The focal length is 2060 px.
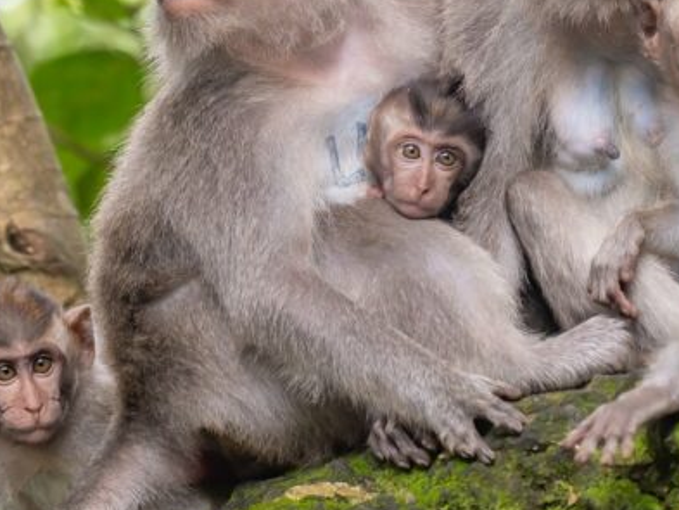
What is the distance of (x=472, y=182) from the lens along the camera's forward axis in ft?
16.1

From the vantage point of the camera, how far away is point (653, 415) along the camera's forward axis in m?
3.70

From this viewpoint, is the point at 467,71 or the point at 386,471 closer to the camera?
the point at 386,471

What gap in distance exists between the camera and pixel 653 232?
4.60 m

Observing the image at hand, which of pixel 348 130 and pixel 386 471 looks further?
pixel 348 130

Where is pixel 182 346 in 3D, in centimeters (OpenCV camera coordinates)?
(-36, 21, 472)

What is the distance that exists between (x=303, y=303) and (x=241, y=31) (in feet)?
2.38

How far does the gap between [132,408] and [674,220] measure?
4.26ft

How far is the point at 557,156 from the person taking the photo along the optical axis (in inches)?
188

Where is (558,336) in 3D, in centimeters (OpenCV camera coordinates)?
(49, 18, 462)

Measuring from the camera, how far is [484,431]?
410cm

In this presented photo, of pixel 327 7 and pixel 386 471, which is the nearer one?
pixel 386 471

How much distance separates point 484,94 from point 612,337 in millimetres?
689

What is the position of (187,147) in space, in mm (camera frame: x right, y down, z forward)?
(-350, -247, 4766)

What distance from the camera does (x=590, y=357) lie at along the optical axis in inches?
177

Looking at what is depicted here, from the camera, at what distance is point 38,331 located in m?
5.12

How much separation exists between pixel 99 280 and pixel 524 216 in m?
1.01

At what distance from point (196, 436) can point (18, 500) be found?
0.96 metres

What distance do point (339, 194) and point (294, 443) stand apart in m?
0.59

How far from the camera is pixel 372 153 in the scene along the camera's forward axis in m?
4.83

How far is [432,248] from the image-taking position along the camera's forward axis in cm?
467
